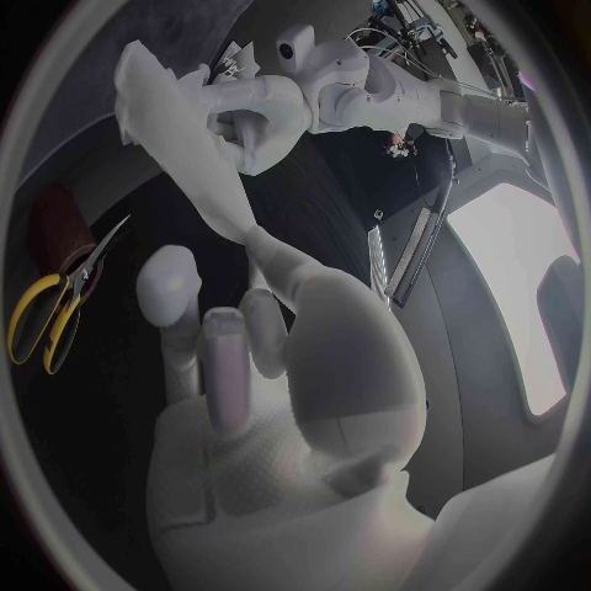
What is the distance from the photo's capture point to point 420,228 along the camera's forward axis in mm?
559

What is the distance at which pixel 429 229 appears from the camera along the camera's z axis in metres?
0.521

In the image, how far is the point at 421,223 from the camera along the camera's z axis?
557 mm

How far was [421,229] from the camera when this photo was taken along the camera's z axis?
555 mm

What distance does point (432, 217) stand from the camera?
510 mm
